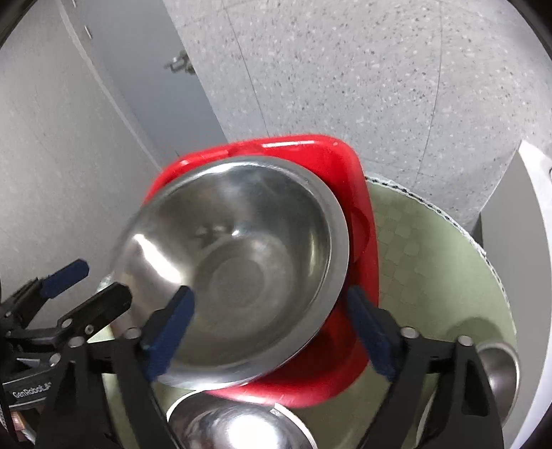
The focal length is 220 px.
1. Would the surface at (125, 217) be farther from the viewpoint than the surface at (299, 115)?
Yes
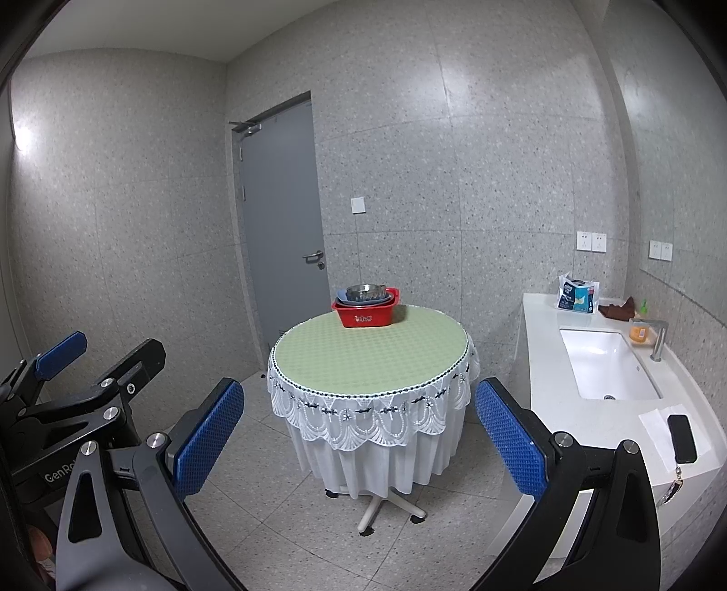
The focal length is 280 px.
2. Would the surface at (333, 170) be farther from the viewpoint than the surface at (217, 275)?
No
